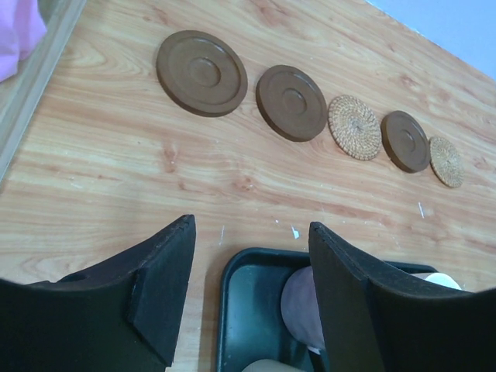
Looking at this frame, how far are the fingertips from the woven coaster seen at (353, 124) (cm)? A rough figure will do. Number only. 36
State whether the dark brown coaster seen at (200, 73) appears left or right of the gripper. left
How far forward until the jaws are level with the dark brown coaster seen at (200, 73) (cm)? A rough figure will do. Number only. 25
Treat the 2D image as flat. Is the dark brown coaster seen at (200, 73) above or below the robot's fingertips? above
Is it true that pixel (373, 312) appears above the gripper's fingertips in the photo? no
